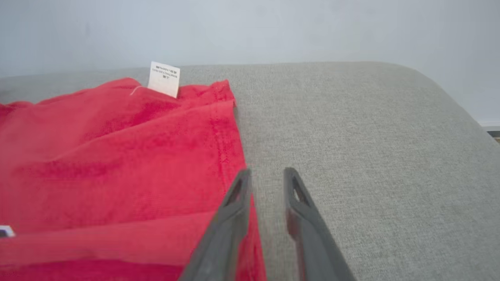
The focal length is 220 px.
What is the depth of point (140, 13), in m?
0.340
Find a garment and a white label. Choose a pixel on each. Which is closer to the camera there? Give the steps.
Garment: at (118, 162), depth ≈ 15.1 cm
White label: at (163, 76), depth ≈ 20.1 cm
Compare the depths: 15.1 < 20.1
Closer: garment
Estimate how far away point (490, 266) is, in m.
0.132
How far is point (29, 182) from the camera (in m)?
0.138
